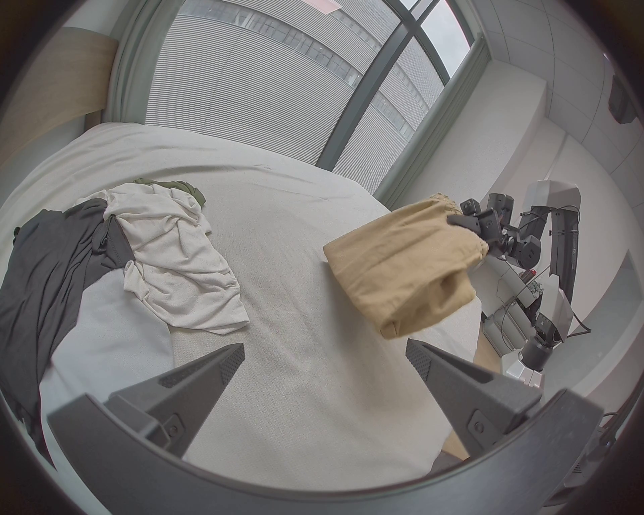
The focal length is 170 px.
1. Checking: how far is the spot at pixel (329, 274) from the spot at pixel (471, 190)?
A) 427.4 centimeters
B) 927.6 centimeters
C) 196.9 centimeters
C
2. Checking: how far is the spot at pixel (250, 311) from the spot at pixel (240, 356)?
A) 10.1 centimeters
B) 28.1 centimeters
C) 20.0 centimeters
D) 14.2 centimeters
D
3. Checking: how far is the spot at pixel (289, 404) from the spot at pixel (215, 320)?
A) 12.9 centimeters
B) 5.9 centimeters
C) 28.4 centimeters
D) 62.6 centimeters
A
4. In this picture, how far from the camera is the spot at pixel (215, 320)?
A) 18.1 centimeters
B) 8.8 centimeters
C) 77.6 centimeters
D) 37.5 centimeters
A
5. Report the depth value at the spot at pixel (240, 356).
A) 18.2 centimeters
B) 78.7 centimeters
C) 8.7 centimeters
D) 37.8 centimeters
C
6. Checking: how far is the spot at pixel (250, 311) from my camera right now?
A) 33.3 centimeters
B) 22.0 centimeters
B
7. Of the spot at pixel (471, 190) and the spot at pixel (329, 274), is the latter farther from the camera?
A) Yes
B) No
B
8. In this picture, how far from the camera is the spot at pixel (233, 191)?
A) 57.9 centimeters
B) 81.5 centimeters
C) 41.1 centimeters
C
